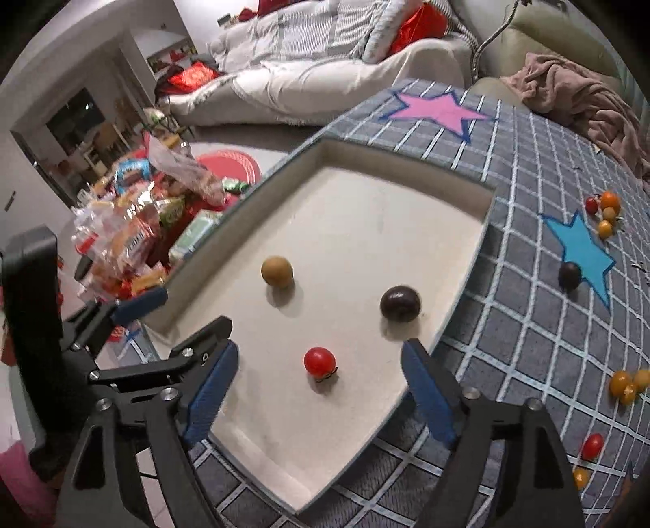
Someone told to hand over the right one of the dark fruit @ 400,305 and the tan round fruit @ 276,268, as seen in this photo, gives the dark fruit @ 400,305. Was that wrong? -> no
Suppose the picture is reflected across a vertical line. Would the tan round fruit @ 276,268 then sit to the right or left of the dark fruit @ 400,305? -> right
